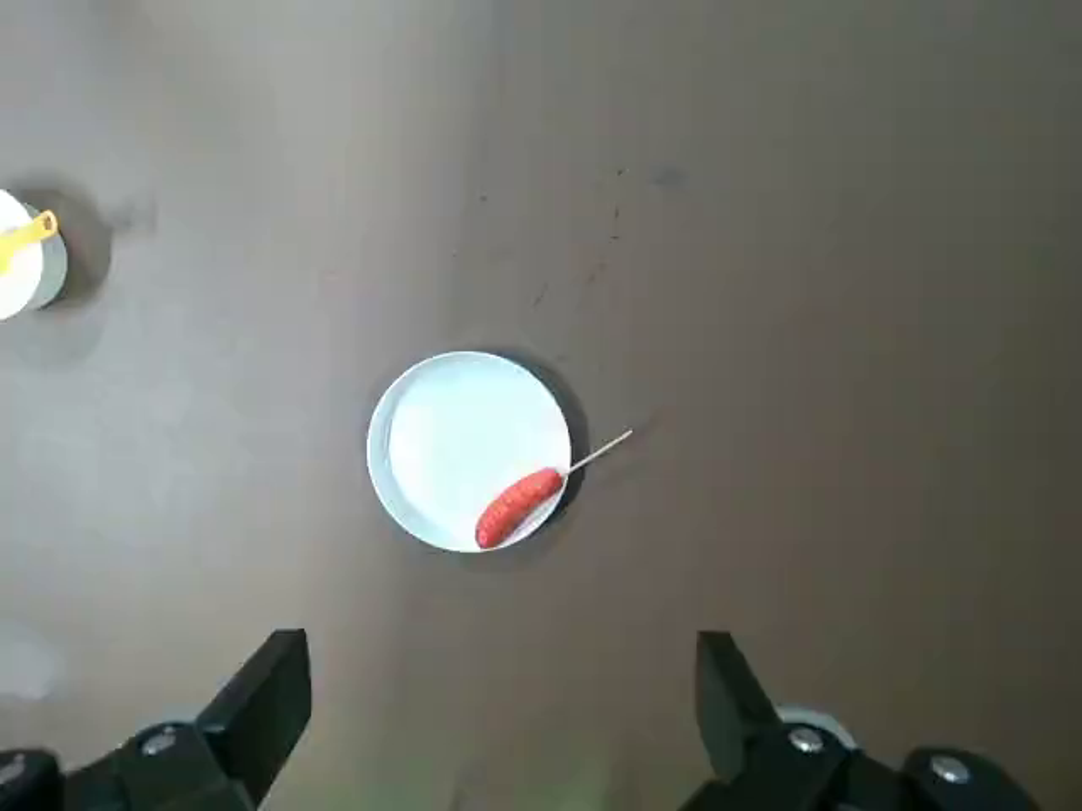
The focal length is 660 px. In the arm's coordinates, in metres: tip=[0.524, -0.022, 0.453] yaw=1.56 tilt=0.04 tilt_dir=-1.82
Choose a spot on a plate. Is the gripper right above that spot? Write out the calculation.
Plate: pixel (467, 423)
Where the gripper would land: (552, 418)
Gap right in the image ≈ -0.077 m
Gap up in the image ≈ -0.005 m
Image right, in the arm's axes = (cos(yaw), sin(yaw)) = (cos(1.56), sin(1.56)) = (0.011, 1.000)
Image up, in the arm's axes = (-sin(yaw), cos(yaw)) = (-1.000, 0.011)
Move = gap right * image right + gap up * image up = -0.077 * (0.011, 1.000) + (-0.005) * (-1.000, 0.011) = (0.004, -0.077) m
Target = tip + move = (0.524, -0.022) + (0.004, -0.077) = (0.528, -0.099) m
Length of the move = sqrt(0.004^2 + (-0.077)^2) = 0.077 m
Lined up (within 0.02 m)? 0.077 >= 0.02, so no
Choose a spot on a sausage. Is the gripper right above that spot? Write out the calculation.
Sausage: pixel (535, 489)
Where the gripper would land: (552, 418)
Gap right in the image ≈ -0.015 m
Gap up in the image ≈ -0.061 m
Image right, in the arm's axes = (cos(yaw), sin(yaw)) = (cos(1.56), sin(1.56)) = (0.011, 1.000)
Image up, in the arm's axes = (-sin(yaw), cos(yaw)) = (-1.000, 0.011)
Move = gap right * image right + gap up * image up = -0.015 * (0.011, 1.000) + (-0.061) * (-1.000, 0.011) = (0.061, -0.016) m
Target = tip + move = (0.524, -0.022) + (0.061, -0.016) = (0.585, -0.038) m
Length of the move = sqrt(0.061^2 + (-0.016)^2) = 0.063 m
Lined up (within 0.02 m)? 0.063 >= 0.02, so no
